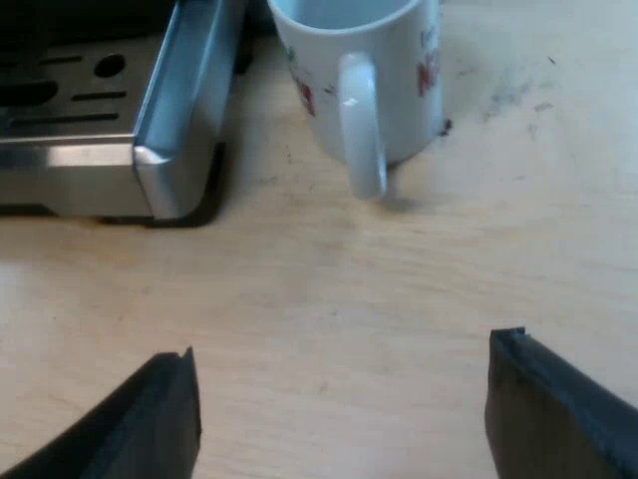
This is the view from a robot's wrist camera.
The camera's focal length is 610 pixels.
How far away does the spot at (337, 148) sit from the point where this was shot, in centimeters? Around 34.7 centimeters.
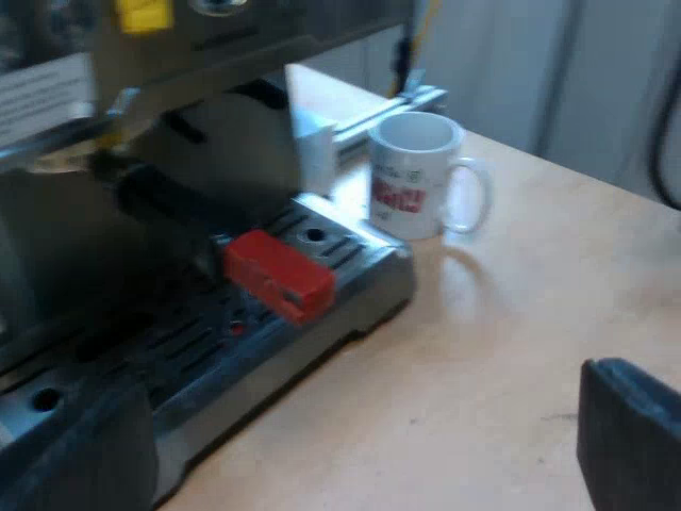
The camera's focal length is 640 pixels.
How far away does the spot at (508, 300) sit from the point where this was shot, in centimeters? Around 54.1 centimeters.
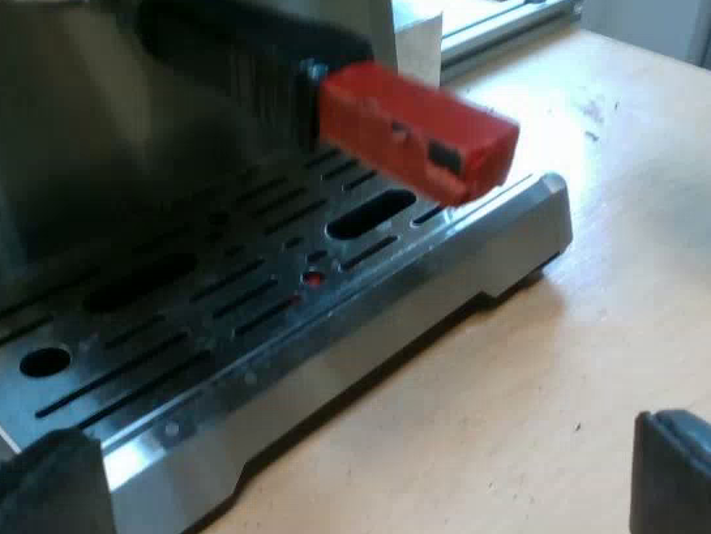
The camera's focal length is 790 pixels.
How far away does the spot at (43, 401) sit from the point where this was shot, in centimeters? Around 29.7 centimeters.
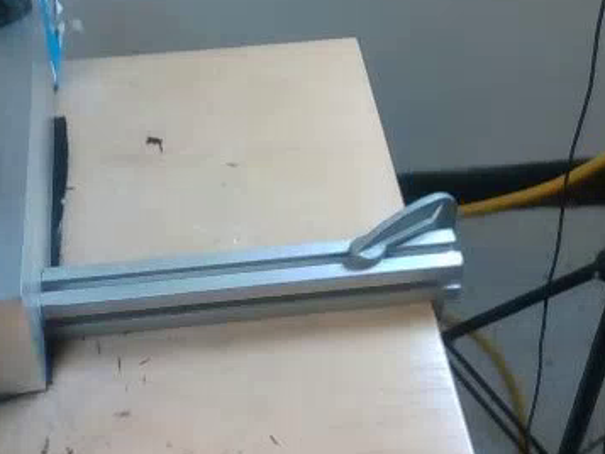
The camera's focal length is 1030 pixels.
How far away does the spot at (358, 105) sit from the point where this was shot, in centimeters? Around 74.6 centimeters.
